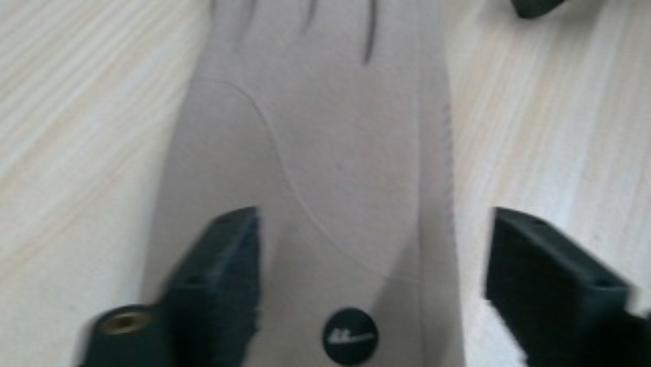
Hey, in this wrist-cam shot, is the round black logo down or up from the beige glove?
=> Down.
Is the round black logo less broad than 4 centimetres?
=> Yes.
